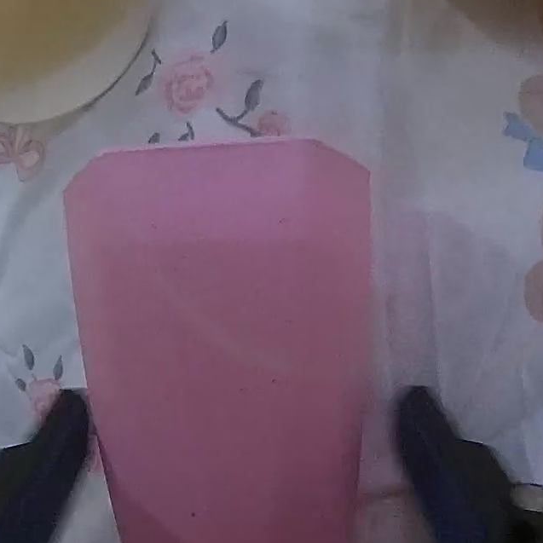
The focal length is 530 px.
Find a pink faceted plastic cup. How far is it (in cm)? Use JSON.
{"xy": [219, 264], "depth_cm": 8.6}
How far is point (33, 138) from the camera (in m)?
0.186
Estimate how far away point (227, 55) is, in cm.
15.0
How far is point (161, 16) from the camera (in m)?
0.162
